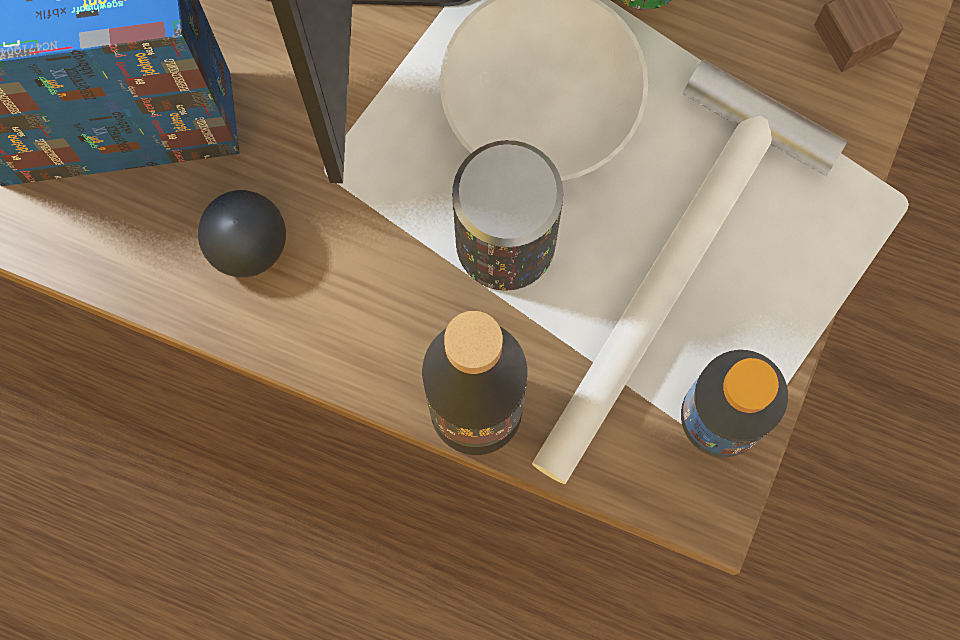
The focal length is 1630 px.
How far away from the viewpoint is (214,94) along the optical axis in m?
1.004

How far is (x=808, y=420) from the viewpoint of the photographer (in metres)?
1.672

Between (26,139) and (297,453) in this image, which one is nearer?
(26,139)

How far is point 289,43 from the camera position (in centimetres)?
76.7

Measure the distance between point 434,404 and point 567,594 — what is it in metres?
0.756

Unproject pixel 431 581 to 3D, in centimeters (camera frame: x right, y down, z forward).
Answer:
(-4.9, 26.2, 164.0)

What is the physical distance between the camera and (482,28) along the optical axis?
109.6 cm

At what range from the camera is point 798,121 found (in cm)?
107.6

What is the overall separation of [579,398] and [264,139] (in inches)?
10.93

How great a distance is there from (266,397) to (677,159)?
705mm

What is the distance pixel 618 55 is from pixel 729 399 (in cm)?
27.3

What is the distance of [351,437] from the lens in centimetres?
167.1

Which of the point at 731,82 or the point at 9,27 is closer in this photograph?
the point at 9,27

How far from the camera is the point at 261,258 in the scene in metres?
1.043

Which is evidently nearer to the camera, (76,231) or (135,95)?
(135,95)

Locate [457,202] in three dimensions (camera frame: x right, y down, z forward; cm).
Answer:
(-1.3, -7.0, 96.7)

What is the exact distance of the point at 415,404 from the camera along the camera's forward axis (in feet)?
3.494
